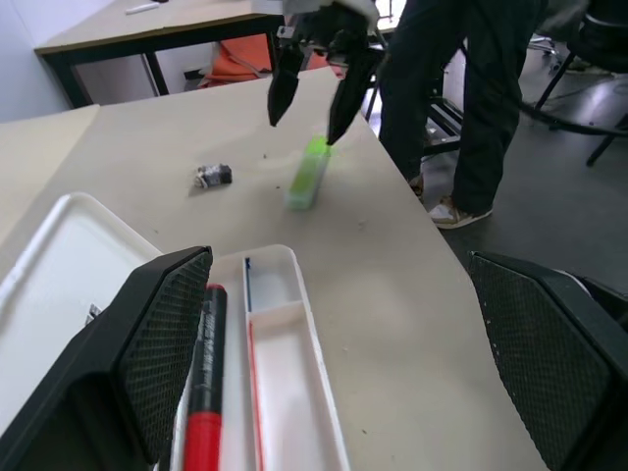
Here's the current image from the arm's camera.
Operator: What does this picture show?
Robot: A robot's wrist view of a pale tabletop with a white divided tray holding a marker, a green-topped object, another dark gripper and a person standing beside the table.
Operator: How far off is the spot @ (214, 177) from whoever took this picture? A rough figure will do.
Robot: Around 394 mm
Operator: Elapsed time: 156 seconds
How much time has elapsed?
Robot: The elapsed time is 156 seconds.
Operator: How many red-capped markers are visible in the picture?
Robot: There is one red-capped marker.
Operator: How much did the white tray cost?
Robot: Can't tell from the photo.
